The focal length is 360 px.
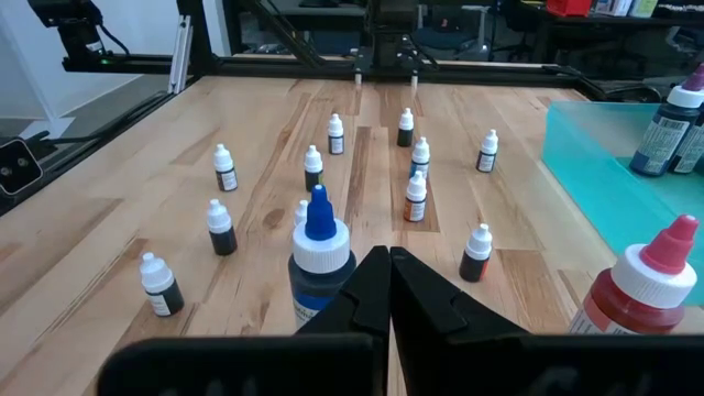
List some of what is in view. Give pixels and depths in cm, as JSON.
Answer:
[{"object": "blue bottle", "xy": [319, 259], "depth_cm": 16.6}]

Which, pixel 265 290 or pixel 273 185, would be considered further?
pixel 273 185

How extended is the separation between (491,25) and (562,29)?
0.688 metres

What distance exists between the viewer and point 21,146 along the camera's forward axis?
347 millimetres

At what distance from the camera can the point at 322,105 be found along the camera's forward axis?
0.588 metres

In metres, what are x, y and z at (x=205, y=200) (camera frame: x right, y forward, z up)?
(-0.154, 0.359, -0.001)

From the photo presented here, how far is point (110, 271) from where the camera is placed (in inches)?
10.94

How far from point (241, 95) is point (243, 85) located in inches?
2.34

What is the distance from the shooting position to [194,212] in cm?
34.1

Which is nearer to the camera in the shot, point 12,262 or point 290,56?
point 12,262

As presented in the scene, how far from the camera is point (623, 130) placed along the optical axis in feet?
1.415

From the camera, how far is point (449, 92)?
0.656 m

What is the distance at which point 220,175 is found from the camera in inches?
14.25

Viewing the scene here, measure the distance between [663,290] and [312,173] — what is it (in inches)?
11.11

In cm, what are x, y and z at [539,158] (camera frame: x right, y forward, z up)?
(22.8, 44.7, 5.1)

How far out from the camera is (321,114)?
55.1cm

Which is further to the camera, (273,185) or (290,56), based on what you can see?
(290,56)

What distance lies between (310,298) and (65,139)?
1.426 ft
